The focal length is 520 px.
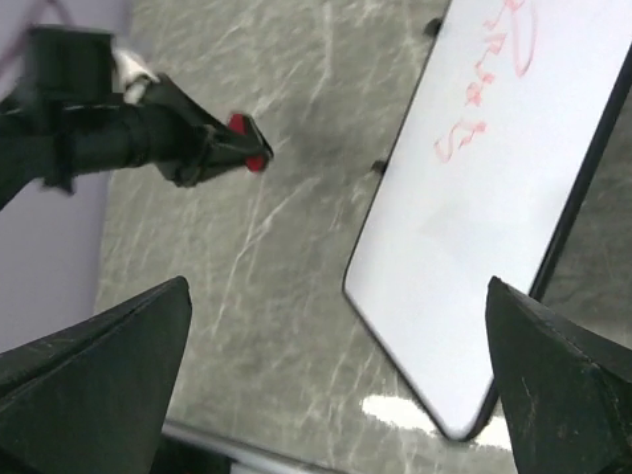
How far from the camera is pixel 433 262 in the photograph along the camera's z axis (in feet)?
1.121

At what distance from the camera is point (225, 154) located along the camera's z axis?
52.3cm

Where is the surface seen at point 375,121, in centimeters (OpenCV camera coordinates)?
(6.5, -12.6, 56.2)

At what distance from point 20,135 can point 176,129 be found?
0.456 feet

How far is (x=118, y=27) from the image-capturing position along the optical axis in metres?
0.961

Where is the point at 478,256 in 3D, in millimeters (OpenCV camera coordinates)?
(92, 11, 288)

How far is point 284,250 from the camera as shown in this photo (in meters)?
0.624

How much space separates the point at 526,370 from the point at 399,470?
0.429 metres

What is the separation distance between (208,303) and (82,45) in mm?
384

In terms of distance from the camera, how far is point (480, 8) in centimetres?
40.9

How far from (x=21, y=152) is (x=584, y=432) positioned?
1.342ft

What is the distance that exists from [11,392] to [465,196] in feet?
0.954

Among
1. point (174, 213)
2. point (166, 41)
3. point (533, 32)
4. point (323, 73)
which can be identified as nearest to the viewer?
point (533, 32)

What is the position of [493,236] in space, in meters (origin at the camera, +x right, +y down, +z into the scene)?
(0.098, 0.000, 0.280)

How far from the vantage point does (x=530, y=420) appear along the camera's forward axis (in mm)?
108

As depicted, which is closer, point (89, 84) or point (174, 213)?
point (89, 84)

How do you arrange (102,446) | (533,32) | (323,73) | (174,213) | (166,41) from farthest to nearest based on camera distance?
(166,41), (174,213), (323,73), (533,32), (102,446)

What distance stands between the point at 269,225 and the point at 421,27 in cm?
28.9

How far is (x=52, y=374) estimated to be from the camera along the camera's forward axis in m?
0.087

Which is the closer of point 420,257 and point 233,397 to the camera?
point 420,257

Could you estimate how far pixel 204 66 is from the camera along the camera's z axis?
77.7 centimetres

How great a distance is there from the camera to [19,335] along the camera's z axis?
829mm
